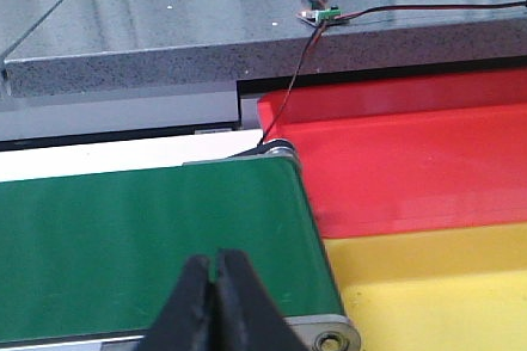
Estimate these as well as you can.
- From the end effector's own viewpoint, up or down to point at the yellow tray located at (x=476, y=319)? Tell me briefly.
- Down, in the image.
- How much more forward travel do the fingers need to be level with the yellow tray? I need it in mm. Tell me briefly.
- Estimated 186 millimeters.
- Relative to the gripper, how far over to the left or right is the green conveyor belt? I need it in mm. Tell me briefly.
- Just about 107 millimeters to the left.
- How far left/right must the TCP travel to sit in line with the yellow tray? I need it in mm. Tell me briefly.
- Just about 148 millimeters to the right.
